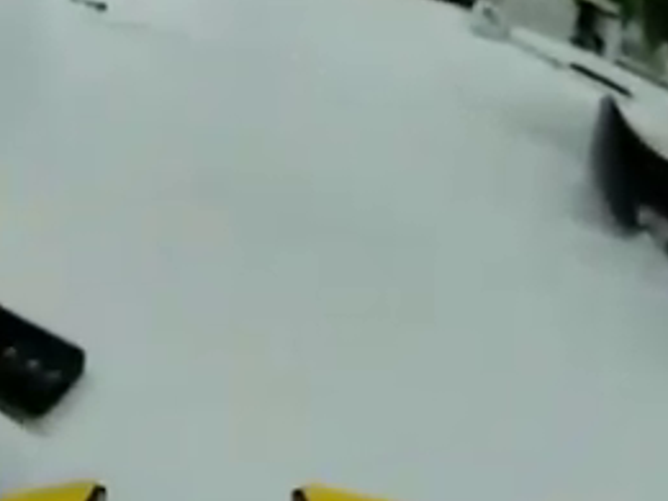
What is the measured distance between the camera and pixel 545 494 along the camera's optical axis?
8.63 inches

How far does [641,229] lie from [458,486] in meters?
0.325

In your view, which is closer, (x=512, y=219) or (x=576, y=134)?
(x=512, y=219)

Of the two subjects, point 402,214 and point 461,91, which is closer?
point 402,214

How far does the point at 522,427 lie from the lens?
247 mm

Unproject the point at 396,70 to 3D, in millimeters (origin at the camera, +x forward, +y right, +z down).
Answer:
(598, 79, -201)

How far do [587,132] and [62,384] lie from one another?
59.5 cm

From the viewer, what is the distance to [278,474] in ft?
0.671

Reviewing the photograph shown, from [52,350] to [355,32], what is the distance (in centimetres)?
62.0

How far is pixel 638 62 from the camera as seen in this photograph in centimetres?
206.6

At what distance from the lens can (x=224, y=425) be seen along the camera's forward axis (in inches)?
8.49

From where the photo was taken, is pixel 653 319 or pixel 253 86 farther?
pixel 253 86

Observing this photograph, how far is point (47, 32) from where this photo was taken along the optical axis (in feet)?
1.773

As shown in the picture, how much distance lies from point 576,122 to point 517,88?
0.294 feet

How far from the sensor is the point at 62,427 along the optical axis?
0.193 meters

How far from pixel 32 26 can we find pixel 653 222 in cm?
70.6

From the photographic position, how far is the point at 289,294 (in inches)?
11.24

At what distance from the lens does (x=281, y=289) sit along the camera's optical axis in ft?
0.941

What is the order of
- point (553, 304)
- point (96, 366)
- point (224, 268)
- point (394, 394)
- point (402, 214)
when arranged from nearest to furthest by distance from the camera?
1. point (96, 366)
2. point (394, 394)
3. point (224, 268)
4. point (553, 304)
5. point (402, 214)

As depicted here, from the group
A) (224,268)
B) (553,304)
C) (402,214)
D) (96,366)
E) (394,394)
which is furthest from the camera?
(402,214)

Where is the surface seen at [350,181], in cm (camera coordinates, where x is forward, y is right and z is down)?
(38.7, 1.3, -4.9)

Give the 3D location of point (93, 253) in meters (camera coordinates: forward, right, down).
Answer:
(0.276, -0.130, 0.002)

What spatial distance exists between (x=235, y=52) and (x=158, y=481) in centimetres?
47.8
